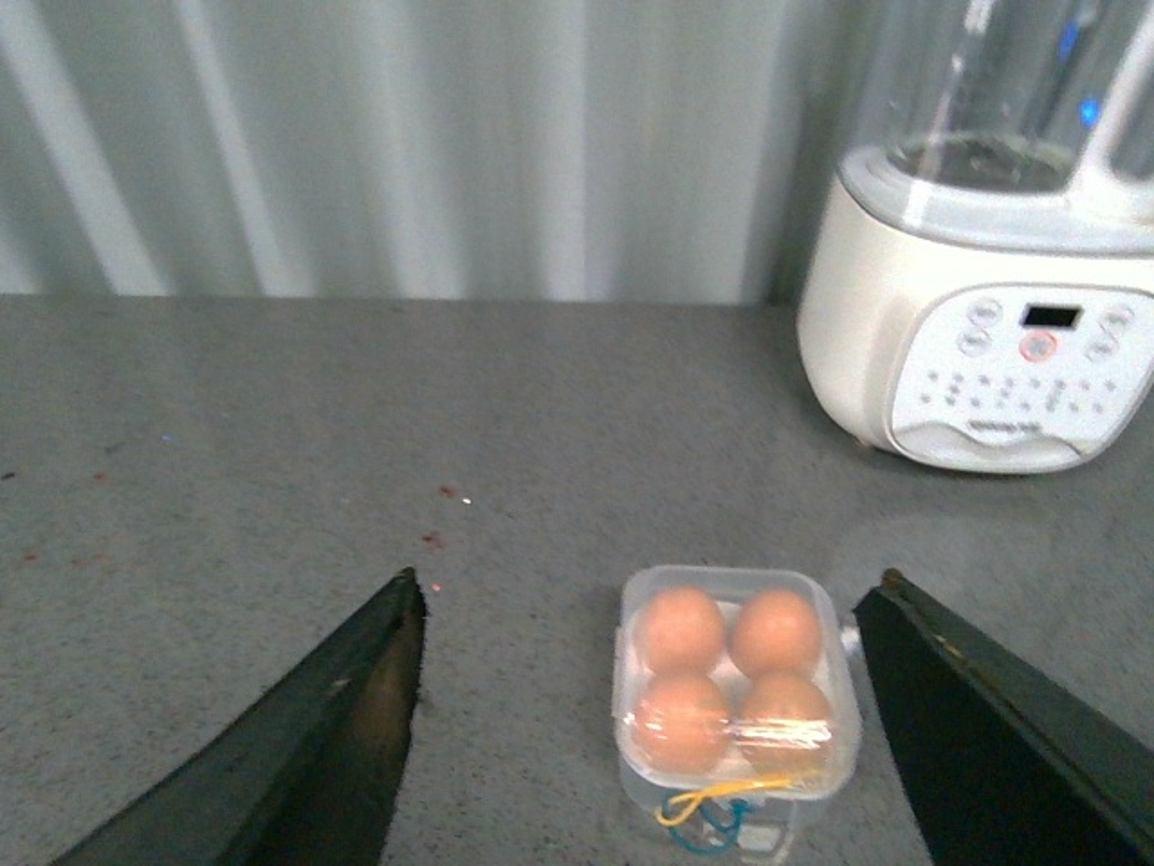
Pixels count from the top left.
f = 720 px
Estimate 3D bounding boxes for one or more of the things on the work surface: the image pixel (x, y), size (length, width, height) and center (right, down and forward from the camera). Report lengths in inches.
1. clear plastic egg container: [835, 742]; [3.9, 3.7, 2.4]; [2.6, 4.8, 13.0] in

